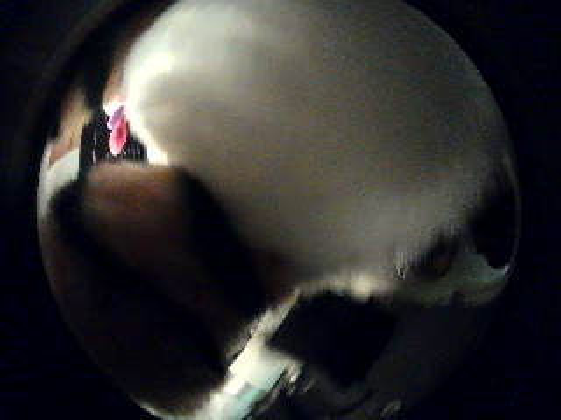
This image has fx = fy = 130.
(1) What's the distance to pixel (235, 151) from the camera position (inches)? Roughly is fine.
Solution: 2 in, roughly.
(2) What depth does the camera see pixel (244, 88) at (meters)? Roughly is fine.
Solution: Approximately 0.04 m.
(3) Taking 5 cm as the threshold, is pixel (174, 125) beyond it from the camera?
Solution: Yes
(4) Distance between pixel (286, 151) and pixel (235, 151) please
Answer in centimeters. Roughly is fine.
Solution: That's roughly 2 cm.
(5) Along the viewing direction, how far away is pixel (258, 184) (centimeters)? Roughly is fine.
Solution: Close to 5 cm.
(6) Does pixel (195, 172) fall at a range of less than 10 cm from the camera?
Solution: Yes
